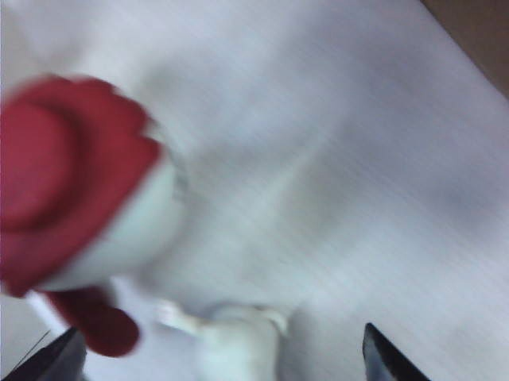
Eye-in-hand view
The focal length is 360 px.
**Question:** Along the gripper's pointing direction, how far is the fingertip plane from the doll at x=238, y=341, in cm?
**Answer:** 2.5 cm

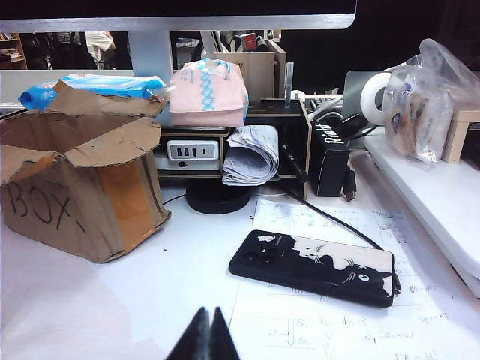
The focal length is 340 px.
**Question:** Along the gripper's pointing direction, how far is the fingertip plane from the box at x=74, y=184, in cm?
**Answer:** 22.6 cm

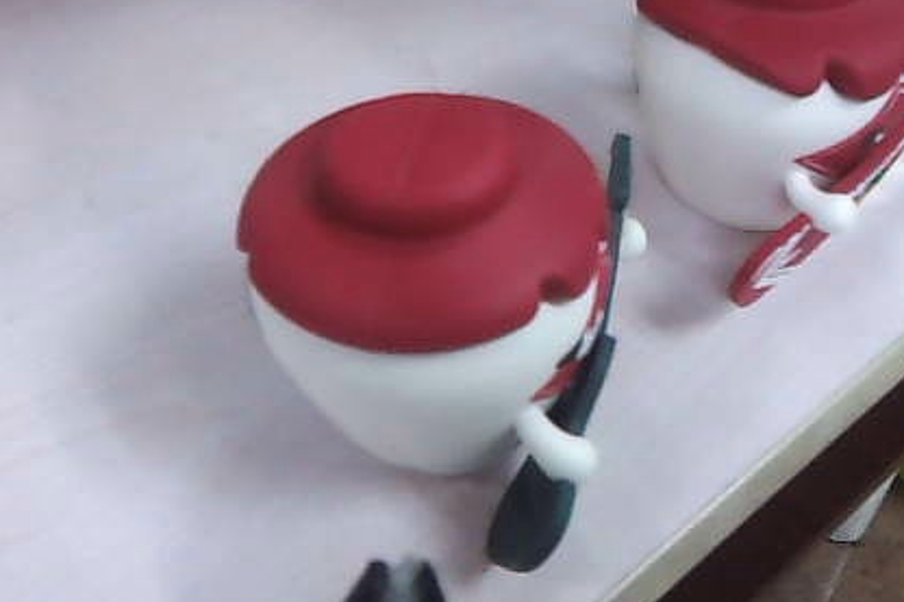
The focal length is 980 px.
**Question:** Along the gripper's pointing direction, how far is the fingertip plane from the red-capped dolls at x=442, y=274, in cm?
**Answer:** 6.7 cm

